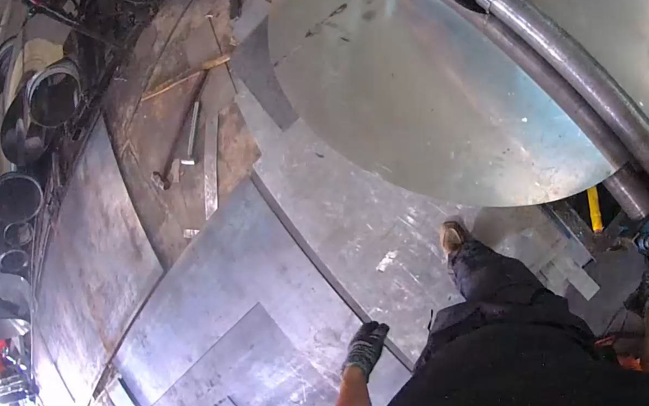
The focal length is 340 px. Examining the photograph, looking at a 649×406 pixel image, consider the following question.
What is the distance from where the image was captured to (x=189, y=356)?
1.85 meters

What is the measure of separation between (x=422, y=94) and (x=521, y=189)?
1.492 feet

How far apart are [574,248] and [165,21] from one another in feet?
9.69

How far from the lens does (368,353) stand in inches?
25.27

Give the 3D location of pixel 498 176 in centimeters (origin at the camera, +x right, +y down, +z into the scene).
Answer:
(54.3, -8.1, 94.7)

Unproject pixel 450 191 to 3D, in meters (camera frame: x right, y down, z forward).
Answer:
(0.390, -0.035, 0.991)

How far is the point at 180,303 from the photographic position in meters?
1.88

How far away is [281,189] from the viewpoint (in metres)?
1.58

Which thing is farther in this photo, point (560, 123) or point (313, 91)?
point (313, 91)

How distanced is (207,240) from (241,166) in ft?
1.49

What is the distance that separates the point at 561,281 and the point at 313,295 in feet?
3.68

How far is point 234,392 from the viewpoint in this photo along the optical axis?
1.74 meters

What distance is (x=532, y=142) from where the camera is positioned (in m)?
0.92

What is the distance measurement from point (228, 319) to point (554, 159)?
5.604ft

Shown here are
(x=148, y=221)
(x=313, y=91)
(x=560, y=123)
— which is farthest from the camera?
(x=148, y=221)

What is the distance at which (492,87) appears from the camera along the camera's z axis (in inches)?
38.58

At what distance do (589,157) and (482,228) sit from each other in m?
0.55

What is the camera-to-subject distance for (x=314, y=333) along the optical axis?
1.52 metres

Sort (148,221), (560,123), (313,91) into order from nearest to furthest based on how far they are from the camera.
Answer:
(560,123), (313,91), (148,221)

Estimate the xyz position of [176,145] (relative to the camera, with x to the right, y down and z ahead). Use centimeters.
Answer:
(-95.2, -33.3, 193.9)

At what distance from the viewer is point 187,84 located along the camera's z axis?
6.205 feet
